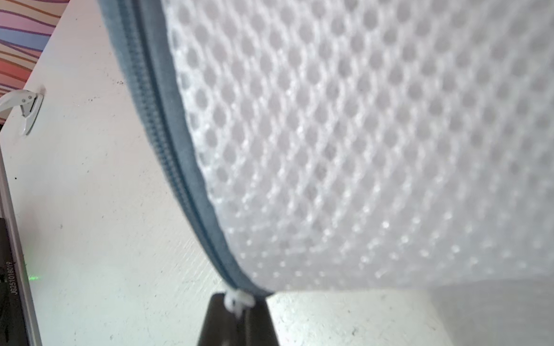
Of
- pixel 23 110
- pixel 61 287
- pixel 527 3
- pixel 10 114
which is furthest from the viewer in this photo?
pixel 10 114

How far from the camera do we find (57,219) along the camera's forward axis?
1.082 ft

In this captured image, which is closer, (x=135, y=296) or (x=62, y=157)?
(x=135, y=296)

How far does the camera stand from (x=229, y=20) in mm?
51

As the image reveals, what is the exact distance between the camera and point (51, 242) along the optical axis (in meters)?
0.327

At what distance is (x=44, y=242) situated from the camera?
1.094ft

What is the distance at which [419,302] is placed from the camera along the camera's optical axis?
0.161 m

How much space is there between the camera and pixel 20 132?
1.367ft

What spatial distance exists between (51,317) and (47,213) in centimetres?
10.3

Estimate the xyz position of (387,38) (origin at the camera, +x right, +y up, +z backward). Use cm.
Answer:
(1.8, 2.1, -5.2)

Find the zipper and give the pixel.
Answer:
(145, 67)

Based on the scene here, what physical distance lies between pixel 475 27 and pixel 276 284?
0.208 ft

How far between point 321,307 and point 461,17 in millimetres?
158

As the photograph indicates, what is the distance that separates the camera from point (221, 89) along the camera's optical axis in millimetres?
55

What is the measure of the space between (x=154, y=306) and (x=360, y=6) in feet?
0.809

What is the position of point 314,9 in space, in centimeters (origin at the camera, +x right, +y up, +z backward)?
(0.6, 2.5, -5.0)

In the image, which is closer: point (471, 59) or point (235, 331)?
point (471, 59)

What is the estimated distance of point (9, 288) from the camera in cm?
33.6
